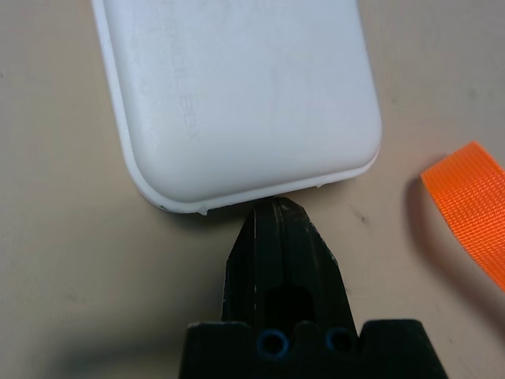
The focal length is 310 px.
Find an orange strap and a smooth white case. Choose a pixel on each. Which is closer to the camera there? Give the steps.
Orange strap: at (465, 185), depth ≈ 12.6 cm
Smooth white case: at (245, 99), depth ≈ 9.4 cm
Comparison: 9.4 < 12.6
Answer: smooth white case
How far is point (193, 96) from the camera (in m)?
0.09
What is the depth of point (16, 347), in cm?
8.9
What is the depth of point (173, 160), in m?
0.09
